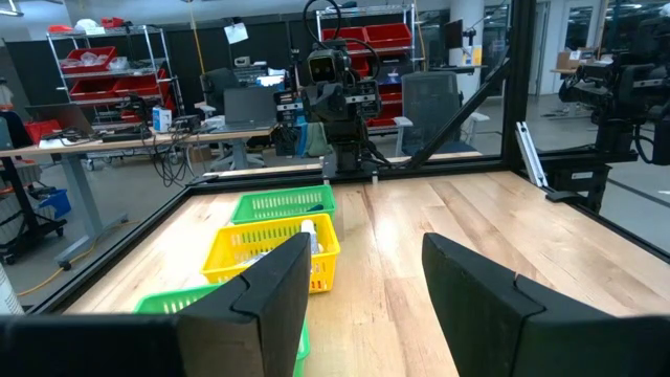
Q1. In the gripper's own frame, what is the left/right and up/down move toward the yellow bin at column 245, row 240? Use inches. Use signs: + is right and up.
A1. [-5.4, -6.5]

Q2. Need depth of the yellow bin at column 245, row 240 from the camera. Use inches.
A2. 18.2

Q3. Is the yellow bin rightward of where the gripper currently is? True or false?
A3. False

